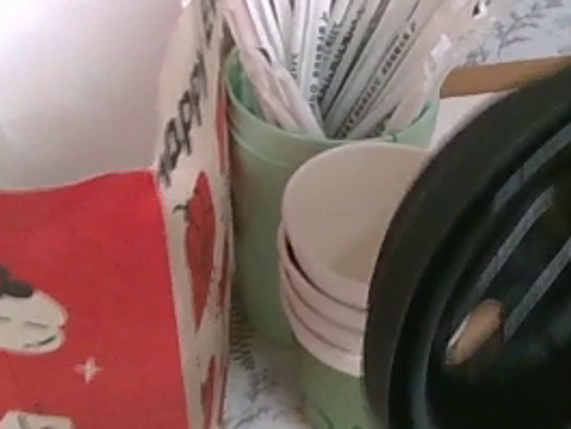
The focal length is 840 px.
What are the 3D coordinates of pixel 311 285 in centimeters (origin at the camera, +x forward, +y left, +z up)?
(33.6, -1.1, -2.8)

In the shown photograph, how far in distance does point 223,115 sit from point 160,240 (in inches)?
5.70

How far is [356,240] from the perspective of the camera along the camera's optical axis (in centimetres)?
34.0

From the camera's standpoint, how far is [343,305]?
0.330m

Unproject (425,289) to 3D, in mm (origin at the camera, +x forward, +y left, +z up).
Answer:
(121, -21, -11)

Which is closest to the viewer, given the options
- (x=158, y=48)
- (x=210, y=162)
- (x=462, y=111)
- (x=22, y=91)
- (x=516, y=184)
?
(x=516, y=184)

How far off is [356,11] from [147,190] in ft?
0.831

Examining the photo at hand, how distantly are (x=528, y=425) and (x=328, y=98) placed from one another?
1.054ft

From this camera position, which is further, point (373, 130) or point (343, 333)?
point (373, 130)

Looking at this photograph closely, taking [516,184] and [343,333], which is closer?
[516,184]

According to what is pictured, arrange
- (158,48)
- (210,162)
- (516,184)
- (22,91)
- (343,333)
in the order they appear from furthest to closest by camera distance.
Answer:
(22,91), (158,48), (343,333), (210,162), (516,184)

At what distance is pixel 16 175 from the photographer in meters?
0.477

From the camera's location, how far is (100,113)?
0.449 meters

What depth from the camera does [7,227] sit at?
22.1 cm

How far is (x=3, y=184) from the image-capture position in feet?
1.512

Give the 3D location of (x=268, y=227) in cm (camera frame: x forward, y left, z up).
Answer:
(42.4, 0.8, -0.7)

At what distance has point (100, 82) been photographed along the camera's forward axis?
0.437 metres

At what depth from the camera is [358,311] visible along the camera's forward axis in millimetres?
328

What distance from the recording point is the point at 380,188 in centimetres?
36.1

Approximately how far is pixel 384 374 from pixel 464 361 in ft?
0.098

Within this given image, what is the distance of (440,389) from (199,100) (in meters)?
0.146

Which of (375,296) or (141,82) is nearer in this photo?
(375,296)

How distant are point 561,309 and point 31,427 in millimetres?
205
